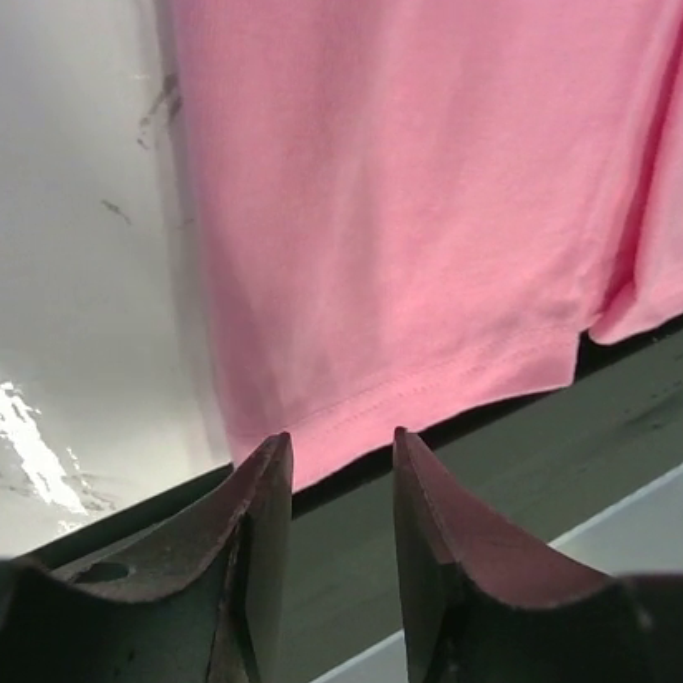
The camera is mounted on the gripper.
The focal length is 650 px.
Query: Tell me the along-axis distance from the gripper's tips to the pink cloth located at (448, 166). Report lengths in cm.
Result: 4.8cm
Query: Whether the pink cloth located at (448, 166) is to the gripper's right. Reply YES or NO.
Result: YES
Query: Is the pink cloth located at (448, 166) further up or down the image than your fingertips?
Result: up
